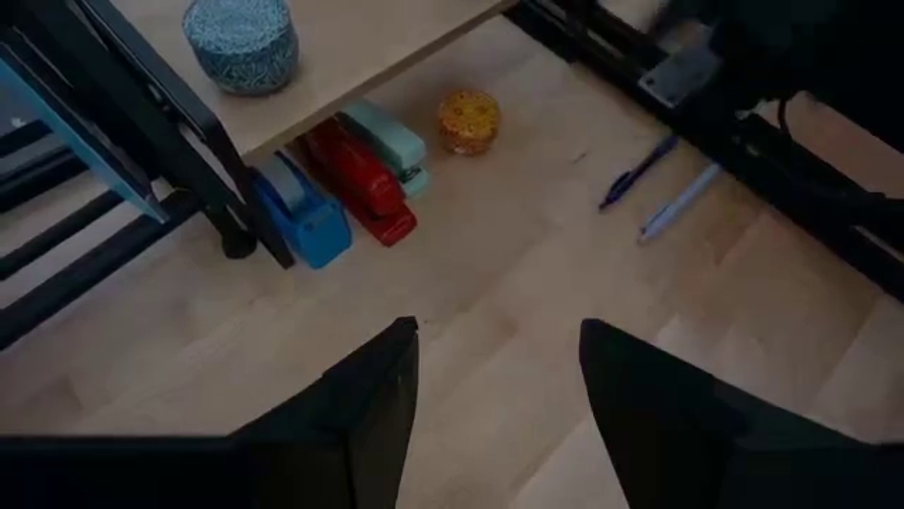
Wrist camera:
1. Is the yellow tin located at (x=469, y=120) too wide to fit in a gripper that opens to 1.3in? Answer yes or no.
yes
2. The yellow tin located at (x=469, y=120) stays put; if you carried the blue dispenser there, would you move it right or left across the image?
right
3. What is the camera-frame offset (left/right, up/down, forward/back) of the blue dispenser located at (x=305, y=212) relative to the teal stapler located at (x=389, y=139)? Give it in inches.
2.5in to the left, 2.8in down, 1.5in back
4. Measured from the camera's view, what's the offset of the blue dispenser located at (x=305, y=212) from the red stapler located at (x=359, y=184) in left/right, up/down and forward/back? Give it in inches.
1.6in to the left, 1.0in down, 0.5in back
